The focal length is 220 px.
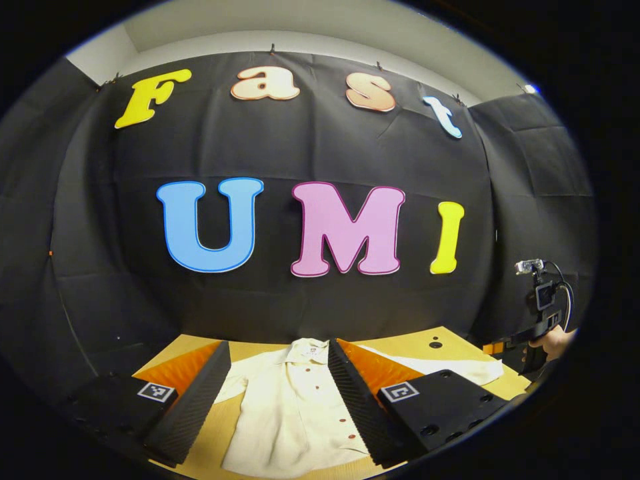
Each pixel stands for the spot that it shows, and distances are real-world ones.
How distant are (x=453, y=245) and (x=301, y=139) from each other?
0.664 metres

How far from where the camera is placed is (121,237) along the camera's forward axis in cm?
50.6

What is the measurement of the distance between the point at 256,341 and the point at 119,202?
75.7cm

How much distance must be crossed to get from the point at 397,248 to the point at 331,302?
11.03 inches

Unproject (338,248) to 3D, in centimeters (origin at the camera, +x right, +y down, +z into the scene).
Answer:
(5.4, 2.7, 61.5)

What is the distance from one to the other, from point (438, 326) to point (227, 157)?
1047 millimetres

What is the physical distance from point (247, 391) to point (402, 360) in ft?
1.506

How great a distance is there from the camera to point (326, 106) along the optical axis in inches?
22.15

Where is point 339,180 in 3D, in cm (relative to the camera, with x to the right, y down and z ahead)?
(6.1, -19.4, 59.4)

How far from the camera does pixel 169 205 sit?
52.2 cm

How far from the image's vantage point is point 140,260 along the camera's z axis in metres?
0.531

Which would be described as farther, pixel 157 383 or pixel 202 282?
pixel 202 282

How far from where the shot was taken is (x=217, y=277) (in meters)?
0.583

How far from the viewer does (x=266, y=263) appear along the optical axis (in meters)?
0.597

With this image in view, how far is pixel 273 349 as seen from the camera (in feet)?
2.068

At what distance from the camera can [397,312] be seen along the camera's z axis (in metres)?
0.675

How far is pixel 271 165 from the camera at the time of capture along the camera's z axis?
0.562 meters

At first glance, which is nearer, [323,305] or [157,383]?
[157,383]

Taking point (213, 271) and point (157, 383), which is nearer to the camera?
point (157, 383)

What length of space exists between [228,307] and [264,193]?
42.4cm

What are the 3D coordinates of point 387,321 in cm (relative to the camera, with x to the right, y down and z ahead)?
(24.9, 31.5, 67.5)
